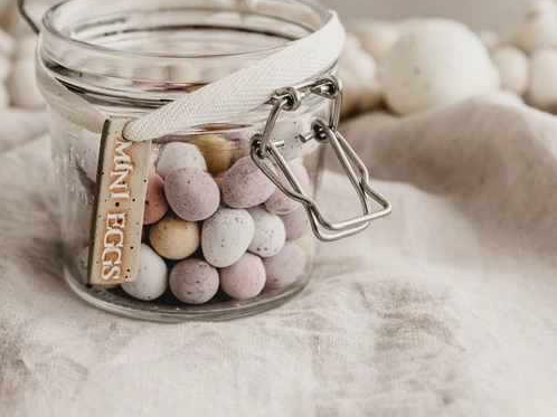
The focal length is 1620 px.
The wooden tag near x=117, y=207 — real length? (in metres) 0.049 metres
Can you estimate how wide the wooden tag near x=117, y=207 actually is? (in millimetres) 14 millimetres
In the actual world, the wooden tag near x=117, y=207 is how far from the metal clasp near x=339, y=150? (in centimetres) 6.8 centimetres
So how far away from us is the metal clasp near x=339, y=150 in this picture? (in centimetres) 48.5 centimetres
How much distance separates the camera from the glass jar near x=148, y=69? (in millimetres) 487 millimetres
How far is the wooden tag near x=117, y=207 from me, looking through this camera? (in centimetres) 48.1 centimetres
